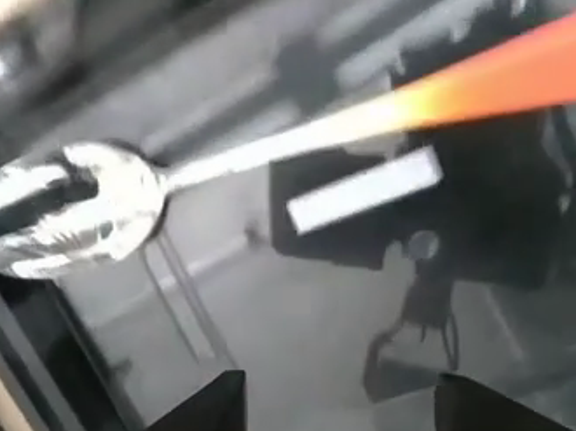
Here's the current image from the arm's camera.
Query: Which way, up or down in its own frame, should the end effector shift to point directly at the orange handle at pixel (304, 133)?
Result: Up
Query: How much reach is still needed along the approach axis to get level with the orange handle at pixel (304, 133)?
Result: About 5.7 cm
